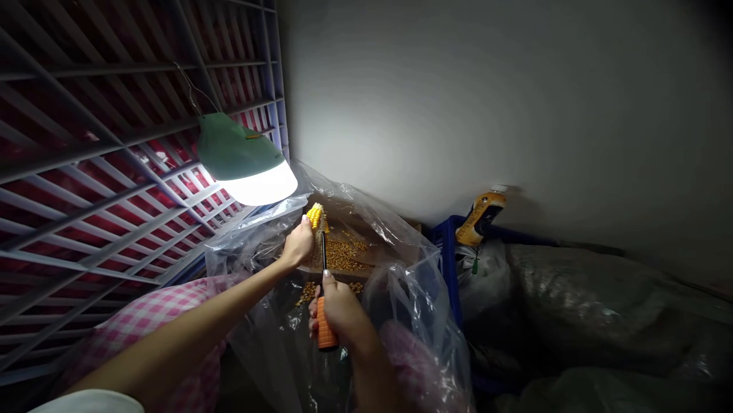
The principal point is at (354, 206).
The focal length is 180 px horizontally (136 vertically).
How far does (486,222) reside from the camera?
45.9 centimetres

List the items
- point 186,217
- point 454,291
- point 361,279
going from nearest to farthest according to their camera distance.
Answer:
point 186,217 < point 454,291 < point 361,279

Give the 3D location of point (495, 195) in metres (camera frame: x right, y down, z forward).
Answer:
(0.343, -0.034, 0.436)

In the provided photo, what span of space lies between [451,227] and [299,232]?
430 mm

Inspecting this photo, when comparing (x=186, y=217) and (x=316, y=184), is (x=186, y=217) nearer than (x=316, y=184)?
Yes

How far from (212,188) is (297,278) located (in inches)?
12.83

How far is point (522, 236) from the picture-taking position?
57.2 cm

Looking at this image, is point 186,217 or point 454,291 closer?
point 186,217

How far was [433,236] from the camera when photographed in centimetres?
60.7

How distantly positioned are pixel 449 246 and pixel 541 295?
216 millimetres

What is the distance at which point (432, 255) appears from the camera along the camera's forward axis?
1.165 feet

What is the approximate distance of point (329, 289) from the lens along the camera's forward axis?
243 mm

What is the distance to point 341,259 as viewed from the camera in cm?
68.7

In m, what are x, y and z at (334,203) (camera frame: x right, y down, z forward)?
(-0.065, -0.012, 0.605)

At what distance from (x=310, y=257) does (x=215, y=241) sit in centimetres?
15.6

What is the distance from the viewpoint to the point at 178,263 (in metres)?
0.30

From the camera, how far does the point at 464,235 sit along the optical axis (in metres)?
0.48

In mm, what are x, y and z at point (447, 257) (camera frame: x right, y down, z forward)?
(233, 170, 451)

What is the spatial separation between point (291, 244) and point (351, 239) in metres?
0.46

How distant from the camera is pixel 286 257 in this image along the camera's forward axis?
29.1cm

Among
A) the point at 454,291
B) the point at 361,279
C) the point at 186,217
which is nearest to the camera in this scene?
the point at 186,217

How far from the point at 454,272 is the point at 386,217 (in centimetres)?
22.7
